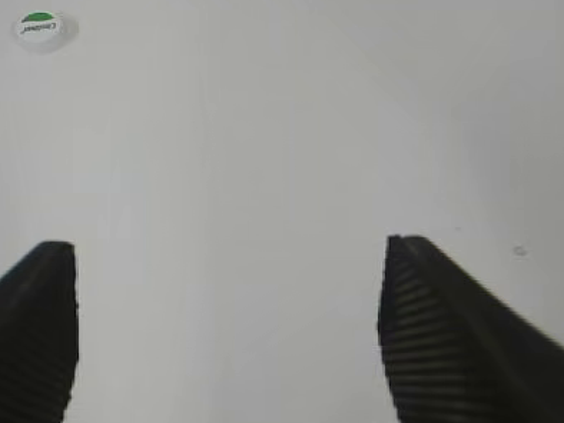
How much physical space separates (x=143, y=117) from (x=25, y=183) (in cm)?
8.0

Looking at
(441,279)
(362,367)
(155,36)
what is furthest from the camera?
(155,36)

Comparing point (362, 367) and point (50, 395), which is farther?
point (362, 367)

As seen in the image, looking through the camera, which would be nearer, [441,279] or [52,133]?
[441,279]

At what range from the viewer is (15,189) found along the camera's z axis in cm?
38.6

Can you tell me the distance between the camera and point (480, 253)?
0.387 metres

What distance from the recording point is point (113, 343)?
1.119ft

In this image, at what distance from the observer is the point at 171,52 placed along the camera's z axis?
1.490 ft

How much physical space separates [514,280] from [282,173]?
0.135 meters

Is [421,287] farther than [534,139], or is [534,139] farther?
[534,139]

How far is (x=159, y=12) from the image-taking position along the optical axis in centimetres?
47.6

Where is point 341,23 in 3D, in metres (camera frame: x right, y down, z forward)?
(0.041, -0.131, 0.482)

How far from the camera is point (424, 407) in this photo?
106 millimetres

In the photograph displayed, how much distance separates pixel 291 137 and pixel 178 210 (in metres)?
0.085

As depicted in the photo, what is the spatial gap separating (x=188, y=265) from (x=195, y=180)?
5.4 centimetres

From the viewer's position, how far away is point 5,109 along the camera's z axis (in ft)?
1.377

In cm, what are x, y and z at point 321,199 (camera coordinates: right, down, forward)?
(2.2, -0.7, 40.0)

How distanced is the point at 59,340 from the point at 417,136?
0.347 meters

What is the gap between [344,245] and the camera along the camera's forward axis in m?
0.384

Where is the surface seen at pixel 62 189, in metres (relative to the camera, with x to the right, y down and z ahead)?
(-0.123, -0.012, 0.388)

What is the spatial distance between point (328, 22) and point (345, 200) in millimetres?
150

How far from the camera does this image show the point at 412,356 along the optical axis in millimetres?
109

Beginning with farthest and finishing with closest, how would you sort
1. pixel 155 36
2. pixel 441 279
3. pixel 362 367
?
pixel 155 36 → pixel 362 367 → pixel 441 279
